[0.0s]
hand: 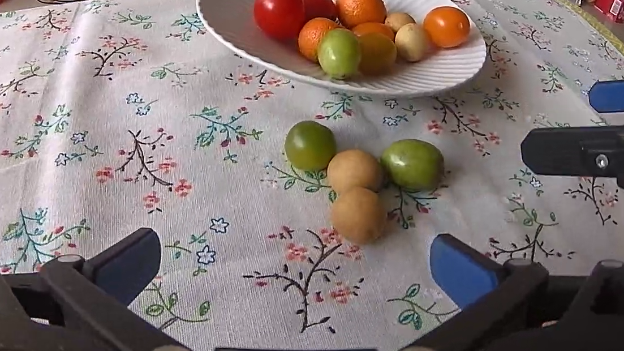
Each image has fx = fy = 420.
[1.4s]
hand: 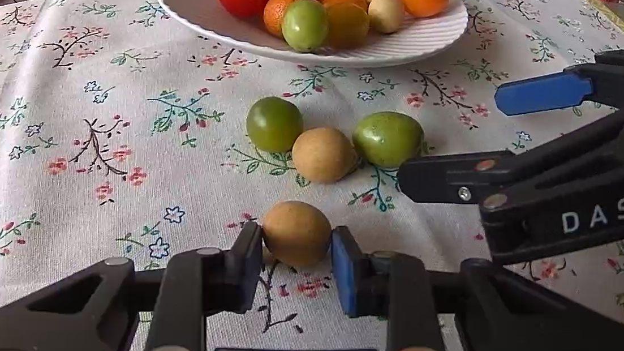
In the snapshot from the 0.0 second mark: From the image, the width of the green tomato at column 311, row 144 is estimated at 1.1 in.
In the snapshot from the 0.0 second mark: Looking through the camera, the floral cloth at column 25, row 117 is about 9.3 in away.
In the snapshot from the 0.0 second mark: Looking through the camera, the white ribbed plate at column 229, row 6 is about 11.4 in away.
